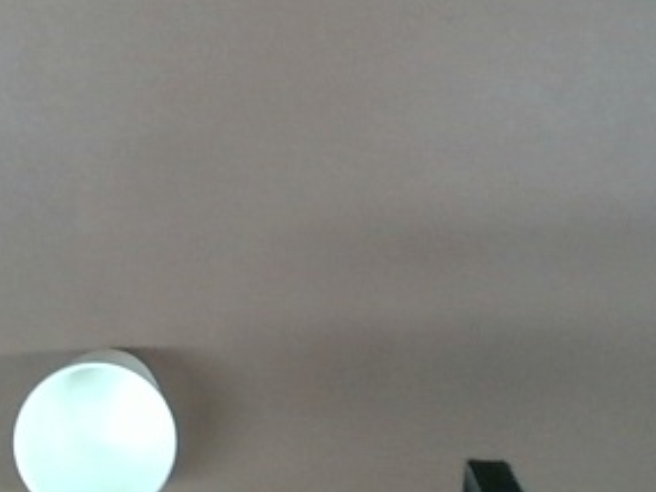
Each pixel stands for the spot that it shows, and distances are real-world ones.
Between the point at (254, 58) and the point at (40, 40), the distance is 12.2 cm.
Relative to the camera, the point at (272, 148) sits at a depth of 51.5 cm.
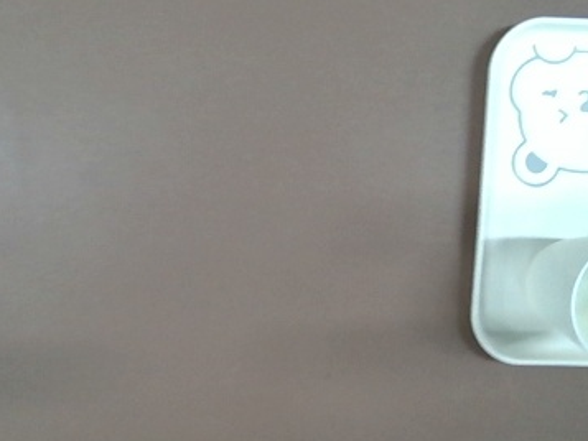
Between the point at (226, 343) and the point at (25, 354), the distance is 13.6 cm.
Relative to the camera, the point at (358, 234) sits at a depth of 42.5 cm.
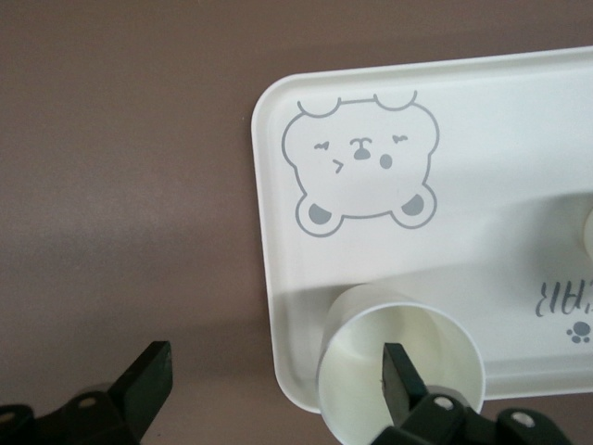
Between the point at (372, 64) and the point at (274, 128), the distance is 7.7 cm.
Relative to the camera, the point at (56, 396) sits at a depth of 25.3 cm.
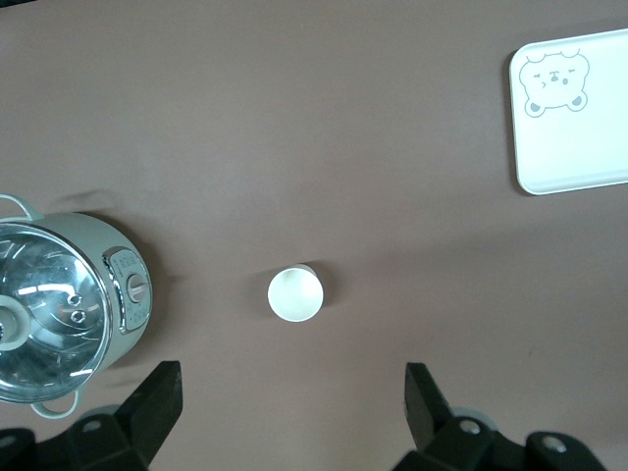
Between the point at (251, 282) and the point at (213, 89), the distance is 30.4 cm.
Relative to the camera, the point at (20, 258) sits at a depth of 52.3 cm.
